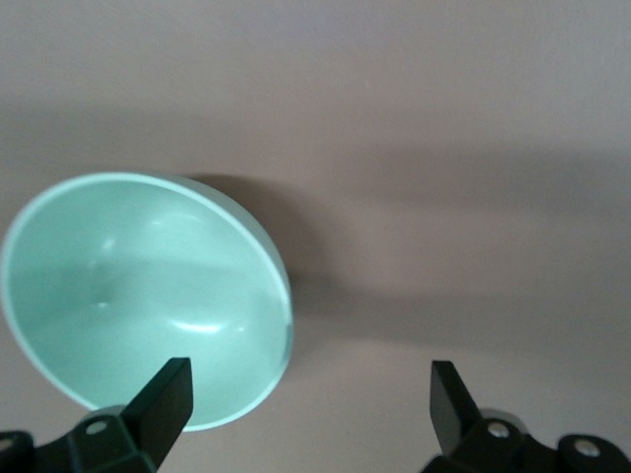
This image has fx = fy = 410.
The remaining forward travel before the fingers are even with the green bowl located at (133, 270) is 7.0 centimetres.
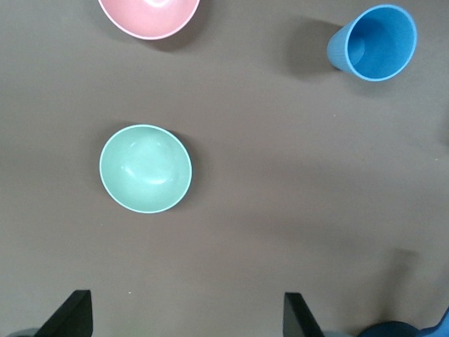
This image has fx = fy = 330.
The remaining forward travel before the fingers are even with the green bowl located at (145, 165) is 37.7 centimetres.
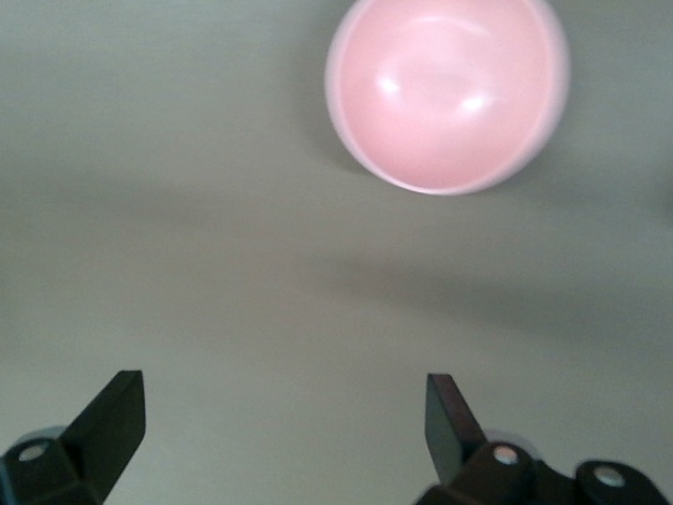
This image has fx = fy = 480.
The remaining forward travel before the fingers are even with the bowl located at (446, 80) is 17.6 centimetres.
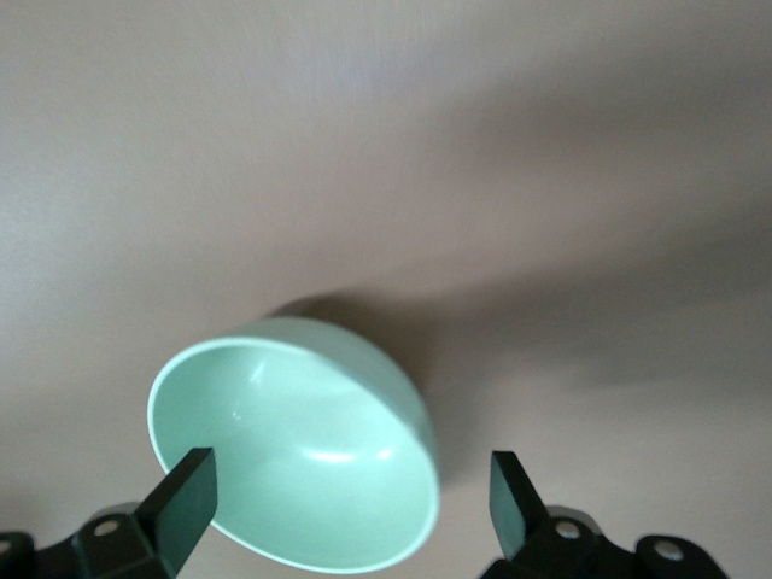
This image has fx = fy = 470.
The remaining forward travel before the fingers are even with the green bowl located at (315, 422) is 7.5 centimetres.
